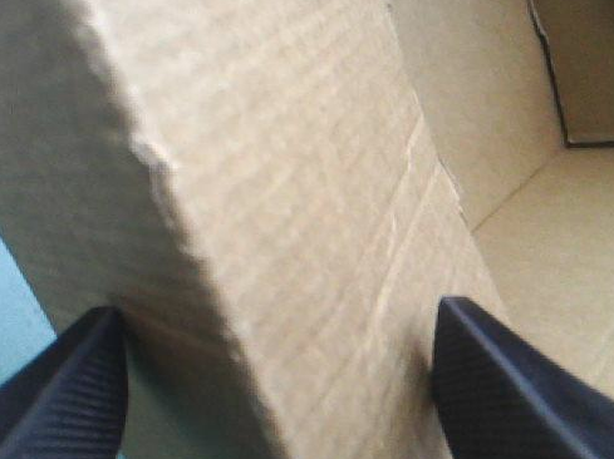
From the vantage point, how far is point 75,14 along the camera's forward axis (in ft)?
0.253

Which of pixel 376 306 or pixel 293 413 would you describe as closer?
pixel 293 413

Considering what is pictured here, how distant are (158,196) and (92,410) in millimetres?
38

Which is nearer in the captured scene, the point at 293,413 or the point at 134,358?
the point at 293,413

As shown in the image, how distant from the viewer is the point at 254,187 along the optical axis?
3.91 inches

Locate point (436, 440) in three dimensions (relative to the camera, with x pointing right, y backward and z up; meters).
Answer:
(0.027, -0.136, -0.044)

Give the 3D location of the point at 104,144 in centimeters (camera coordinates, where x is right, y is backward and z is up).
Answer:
(-2.9, -8.7, 1.2)

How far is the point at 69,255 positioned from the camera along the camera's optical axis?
0.120m

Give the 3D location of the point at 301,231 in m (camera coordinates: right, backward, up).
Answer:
(-0.001, -0.109, 0.000)

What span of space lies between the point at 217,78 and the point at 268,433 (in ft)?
0.182

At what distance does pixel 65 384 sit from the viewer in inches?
3.49

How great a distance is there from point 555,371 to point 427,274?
60mm

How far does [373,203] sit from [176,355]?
5.3cm

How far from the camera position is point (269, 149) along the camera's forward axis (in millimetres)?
104

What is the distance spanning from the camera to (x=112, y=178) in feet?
0.298

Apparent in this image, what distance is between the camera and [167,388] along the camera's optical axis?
4.72 inches

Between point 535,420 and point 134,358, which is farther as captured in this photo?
point 134,358

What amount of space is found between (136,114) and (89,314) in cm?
4.4

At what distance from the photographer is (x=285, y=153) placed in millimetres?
109

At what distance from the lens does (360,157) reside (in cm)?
13.4

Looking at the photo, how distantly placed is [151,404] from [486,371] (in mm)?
71
